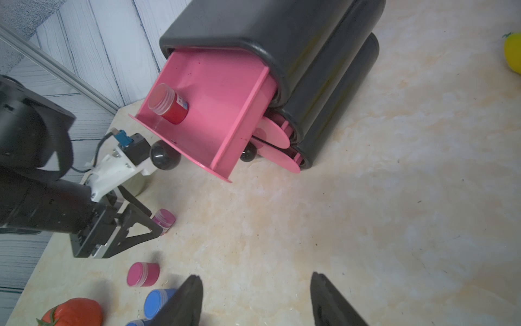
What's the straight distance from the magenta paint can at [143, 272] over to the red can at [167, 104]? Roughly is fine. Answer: 24 centimeters
